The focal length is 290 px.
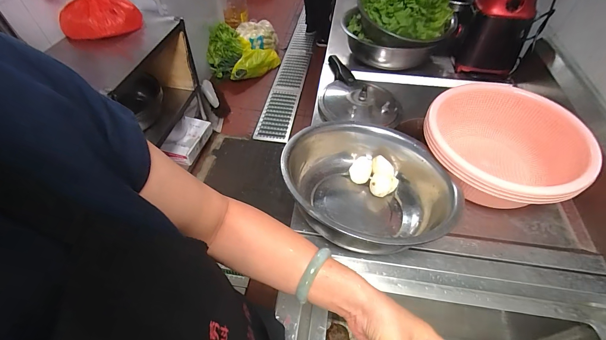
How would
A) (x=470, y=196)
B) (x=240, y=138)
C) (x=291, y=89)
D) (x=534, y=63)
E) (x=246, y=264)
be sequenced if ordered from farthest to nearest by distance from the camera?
(x=291, y=89), (x=240, y=138), (x=534, y=63), (x=470, y=196), (x=246, y=264)

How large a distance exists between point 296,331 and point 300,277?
0.239 m

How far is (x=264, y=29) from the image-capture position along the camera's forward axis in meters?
2.411

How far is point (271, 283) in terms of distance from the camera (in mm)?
367

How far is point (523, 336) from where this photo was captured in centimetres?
65.8

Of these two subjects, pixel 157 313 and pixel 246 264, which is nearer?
pixel 157 313

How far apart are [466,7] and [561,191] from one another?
862mm

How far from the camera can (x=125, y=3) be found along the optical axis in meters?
1.202

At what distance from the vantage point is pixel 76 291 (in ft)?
0.559

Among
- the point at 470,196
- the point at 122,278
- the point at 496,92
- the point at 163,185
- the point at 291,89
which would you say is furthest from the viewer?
the point at 291,89

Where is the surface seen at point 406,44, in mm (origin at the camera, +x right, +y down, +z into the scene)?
(325, -398, 928)

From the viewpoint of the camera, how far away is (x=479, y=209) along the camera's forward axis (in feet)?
2.307

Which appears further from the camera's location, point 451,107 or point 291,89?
point 291,89

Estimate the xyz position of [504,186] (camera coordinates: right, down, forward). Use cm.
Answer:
(40.2, 3.3, 58.7)

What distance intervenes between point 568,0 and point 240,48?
1.927m

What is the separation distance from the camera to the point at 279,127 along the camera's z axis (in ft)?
6.648

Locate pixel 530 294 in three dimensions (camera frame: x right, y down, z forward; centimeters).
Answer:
(44.5, 24.3, 57.6)

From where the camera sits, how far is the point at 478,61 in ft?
3.398

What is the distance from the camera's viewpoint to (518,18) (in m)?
0.885

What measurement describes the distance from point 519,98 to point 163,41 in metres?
1.430

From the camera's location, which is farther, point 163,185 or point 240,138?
point 240,138

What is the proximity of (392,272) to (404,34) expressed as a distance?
719 mm

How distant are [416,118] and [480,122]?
6.61 inches
